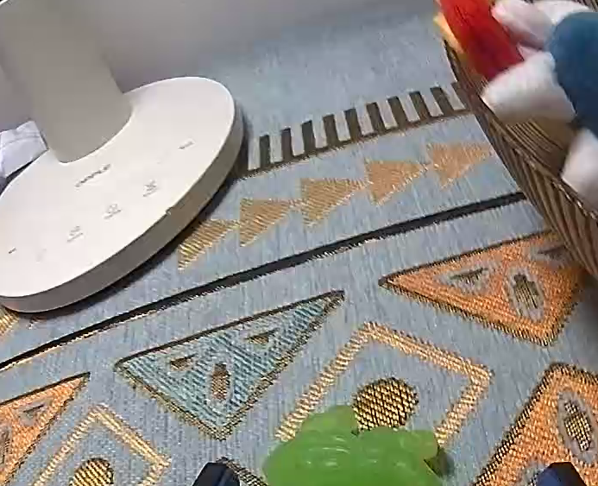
more distant of the spot at pixel (252, 56) / the spot at pixel (444, 326) - The spot at pixel (252, 56)
distance from camera to the spot at pixel (248, 135) - 0.264 metres
the spot at pixel (232, 330) camera distance - 0.181 metres
measured distance the spot at pixel (361, 387) to the spot at pixel (252, 56) - 0.240 metres
nearest pick (the spot at pixel (361, 387), the spot at pixel (73, 425)) - The spot at pixel (361, 387)
the spot at pixel (138, 417) z-depth - 0.168 metres
the spot at pixel (248, 135) / the spot at pixel (138, 417) distance - 0.149 metres
